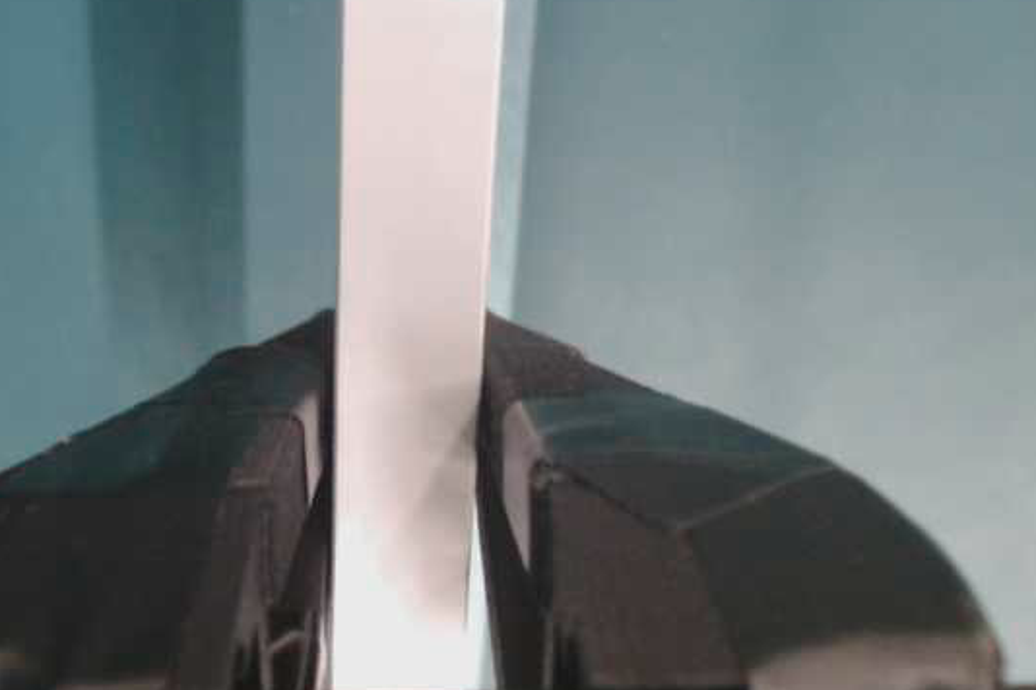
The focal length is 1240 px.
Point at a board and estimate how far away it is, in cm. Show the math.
Pixel: (420, 107)
Edges: (341, 253), (490, 257)
Apparent size = √((490 − 341)² + (257 − 253)²) = 149 px
Real size ≈ 1.5 cm
Depth = focal length × real size ÷ apparent size = 1240 × 1.5 ÷ 149 = 12.5 cm
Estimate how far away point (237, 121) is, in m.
0.28
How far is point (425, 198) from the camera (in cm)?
12.0
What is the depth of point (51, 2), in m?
0.27
